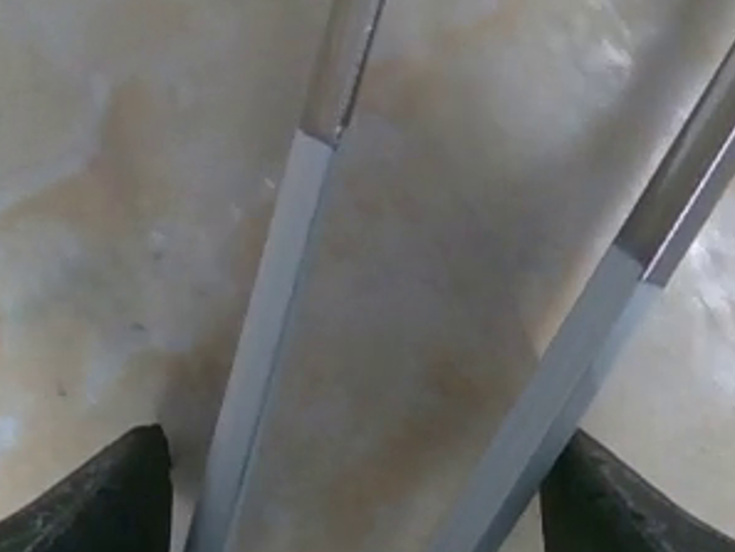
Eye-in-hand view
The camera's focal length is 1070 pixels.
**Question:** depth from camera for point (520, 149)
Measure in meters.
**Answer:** About 0.142 m.

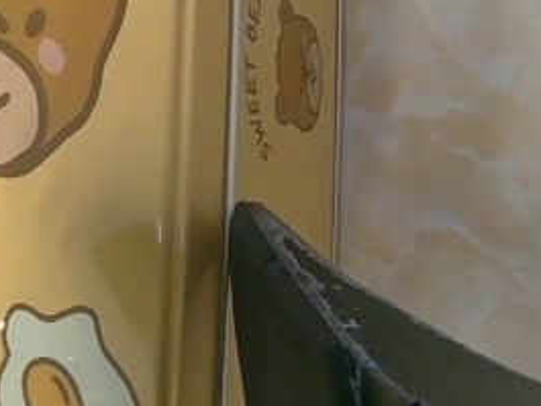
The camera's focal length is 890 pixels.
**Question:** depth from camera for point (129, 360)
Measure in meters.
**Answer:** About 0.150 m.

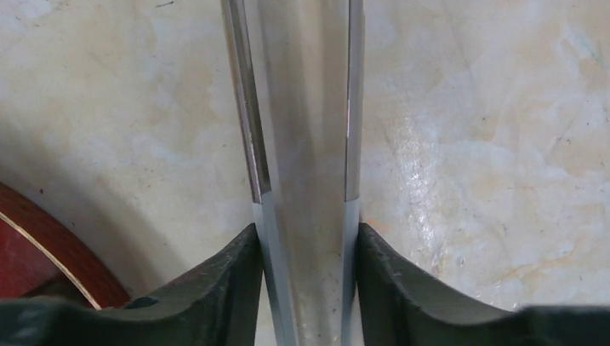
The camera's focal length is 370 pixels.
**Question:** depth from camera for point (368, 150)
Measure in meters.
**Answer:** About 0.146 m.

